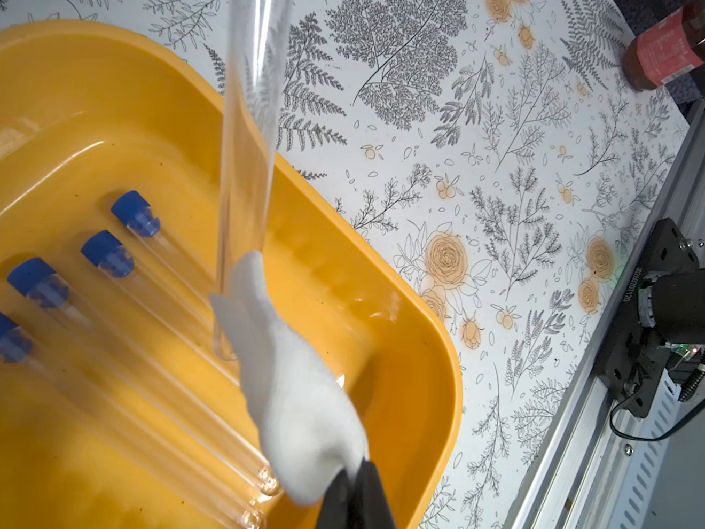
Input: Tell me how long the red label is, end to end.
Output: Roughly 2.1 in
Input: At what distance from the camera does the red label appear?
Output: Roughly 14.4 in
